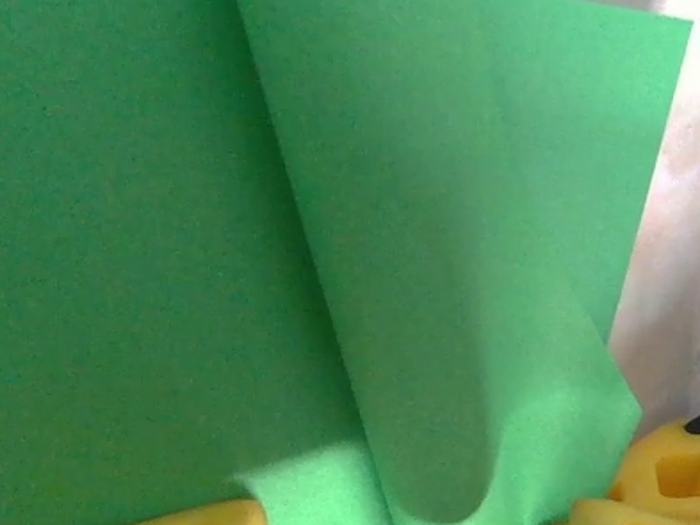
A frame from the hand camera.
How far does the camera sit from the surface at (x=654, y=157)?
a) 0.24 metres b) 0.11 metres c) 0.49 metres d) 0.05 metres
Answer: b
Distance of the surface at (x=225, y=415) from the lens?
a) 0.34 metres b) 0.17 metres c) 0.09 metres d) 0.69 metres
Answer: c
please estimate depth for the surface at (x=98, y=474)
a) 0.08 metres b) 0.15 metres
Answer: a
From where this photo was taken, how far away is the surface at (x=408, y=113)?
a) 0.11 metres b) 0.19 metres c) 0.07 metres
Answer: c
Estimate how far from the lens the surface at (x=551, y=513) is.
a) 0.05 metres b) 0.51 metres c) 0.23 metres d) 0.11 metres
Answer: d
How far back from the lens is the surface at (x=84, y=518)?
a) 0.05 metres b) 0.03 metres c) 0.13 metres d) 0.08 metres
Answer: d
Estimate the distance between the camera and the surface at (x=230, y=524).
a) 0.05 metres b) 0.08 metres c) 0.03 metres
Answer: b
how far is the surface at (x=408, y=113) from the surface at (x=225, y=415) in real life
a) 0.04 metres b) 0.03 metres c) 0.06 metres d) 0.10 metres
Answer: a
